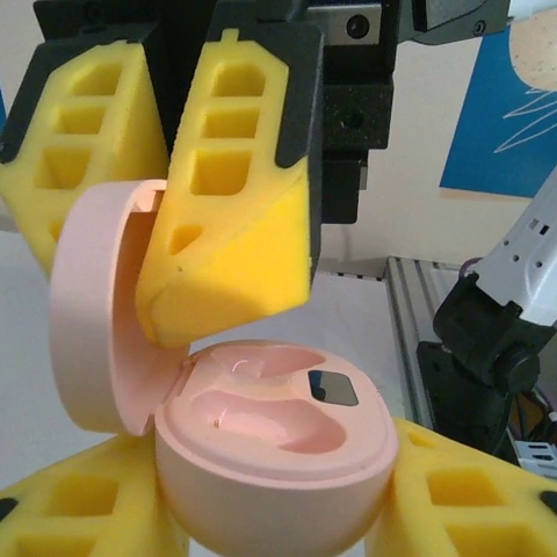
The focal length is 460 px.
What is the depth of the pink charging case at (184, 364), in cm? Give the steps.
Actual size ≈ 6.1 cm
Endpoints: (58, 243), (361, 535)
Size in the image = √((361 − 58)² + (535 − 243)²) = 421 px
Distance = focal length × actual size ÷ size in the image = 460 × 6.1 ÷ 421 = 6.7 cm
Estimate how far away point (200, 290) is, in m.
0.07
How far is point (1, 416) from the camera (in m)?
0.42
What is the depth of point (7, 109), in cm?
67.5
